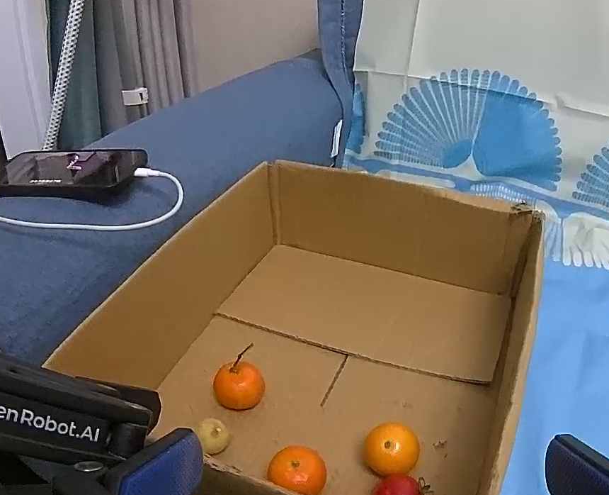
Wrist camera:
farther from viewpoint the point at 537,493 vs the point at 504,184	The point at 504,184.
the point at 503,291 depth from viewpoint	0.50 m.
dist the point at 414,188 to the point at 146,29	0.77 m.
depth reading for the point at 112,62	0.89 m.
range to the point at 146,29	1.00 m.
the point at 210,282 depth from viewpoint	0.48 m.
